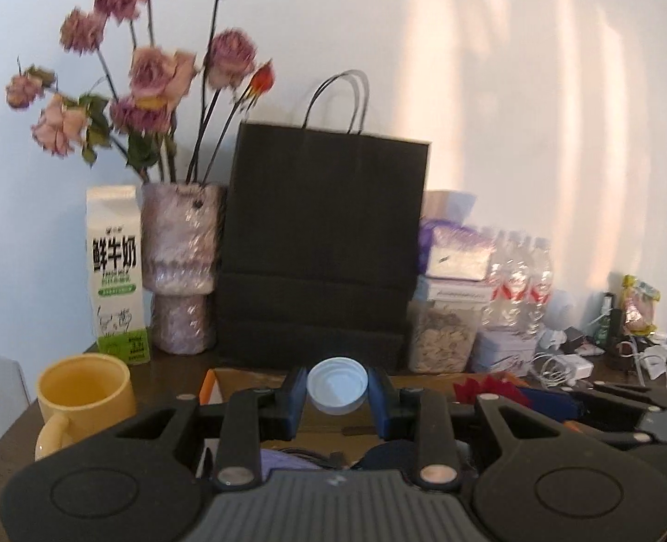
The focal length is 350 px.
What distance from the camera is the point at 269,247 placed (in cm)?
44.4

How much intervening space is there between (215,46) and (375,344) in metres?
0.432

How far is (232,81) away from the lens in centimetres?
33.6

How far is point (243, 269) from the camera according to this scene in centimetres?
44.6

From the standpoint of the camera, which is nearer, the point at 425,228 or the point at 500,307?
the point at 425,228

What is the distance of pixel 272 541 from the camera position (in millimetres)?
40

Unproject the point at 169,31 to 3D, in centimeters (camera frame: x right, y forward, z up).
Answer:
(-28.6, 44.8, 42.2)

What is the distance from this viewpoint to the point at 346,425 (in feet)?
1.125

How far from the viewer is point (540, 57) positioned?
522 millimetres

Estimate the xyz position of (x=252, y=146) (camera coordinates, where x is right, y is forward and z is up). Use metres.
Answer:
(-0.104, 0.419, 0.161)

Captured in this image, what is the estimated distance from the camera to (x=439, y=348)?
19.20 inches

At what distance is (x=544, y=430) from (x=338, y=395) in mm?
76

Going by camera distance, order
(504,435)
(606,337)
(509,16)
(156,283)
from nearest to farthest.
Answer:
(504,435), (156,283), (509,16), (606,337)

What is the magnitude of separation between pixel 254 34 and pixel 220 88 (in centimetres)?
23.2

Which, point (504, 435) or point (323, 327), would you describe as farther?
point (323, 327)

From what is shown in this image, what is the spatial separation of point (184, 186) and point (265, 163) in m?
0.107

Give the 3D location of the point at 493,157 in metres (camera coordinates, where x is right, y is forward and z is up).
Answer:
(0.289, 0.559, 0.210)

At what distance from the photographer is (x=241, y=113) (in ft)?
1.624

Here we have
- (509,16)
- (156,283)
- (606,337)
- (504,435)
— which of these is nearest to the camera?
(504,435)

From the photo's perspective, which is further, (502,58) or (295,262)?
(502,58)

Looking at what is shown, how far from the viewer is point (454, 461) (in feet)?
0.197

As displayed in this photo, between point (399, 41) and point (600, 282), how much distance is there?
68.6cm

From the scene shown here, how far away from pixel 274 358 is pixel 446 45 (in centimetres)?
60.4
